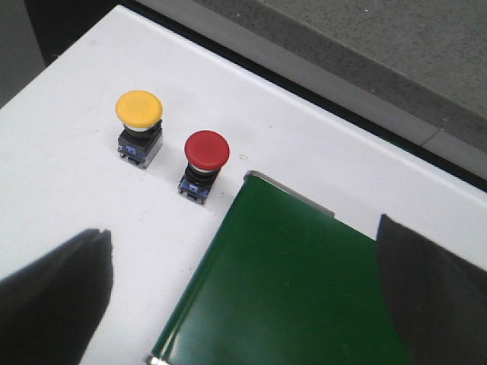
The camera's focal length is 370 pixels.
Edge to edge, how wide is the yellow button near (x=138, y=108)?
3.7 cm
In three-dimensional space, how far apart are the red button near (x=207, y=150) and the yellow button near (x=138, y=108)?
6.8 cm
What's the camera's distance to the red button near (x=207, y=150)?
30.9 cm
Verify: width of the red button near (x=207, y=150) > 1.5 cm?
Yes
